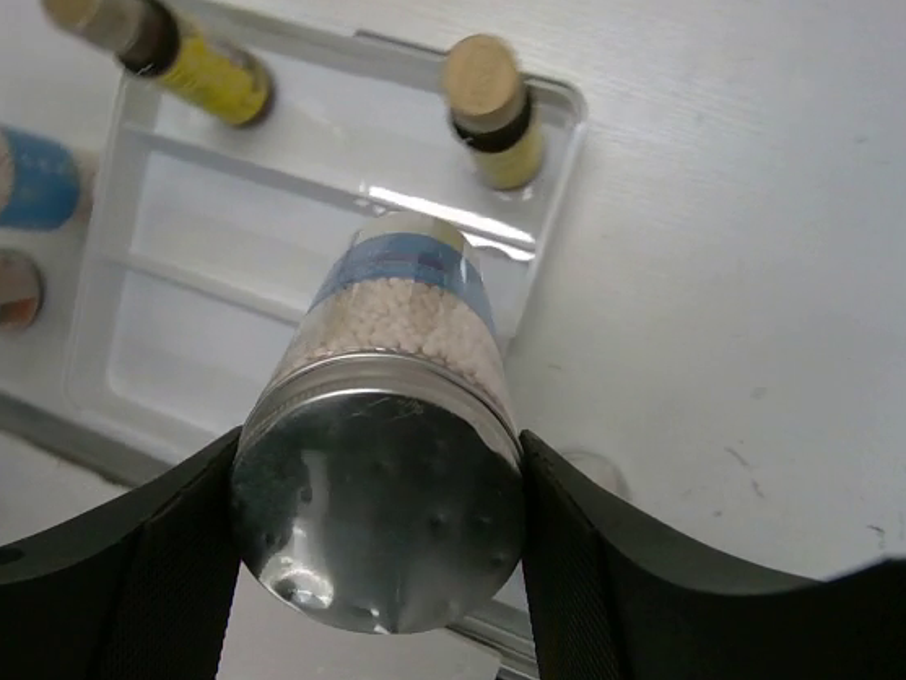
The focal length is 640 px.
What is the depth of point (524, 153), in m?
0.295
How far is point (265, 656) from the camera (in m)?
0.451
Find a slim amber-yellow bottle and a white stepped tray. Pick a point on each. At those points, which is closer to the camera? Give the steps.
Slim amber-yellow bottle: pixel (163, 47), depth ~ 29.0 cm
White stepped tray: pixel (222, 226), depth ~ 41.4 cm
Compare the depths: 29.0 < 41.4
Answer: slim amber-yellow bottle
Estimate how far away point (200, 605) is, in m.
0.110
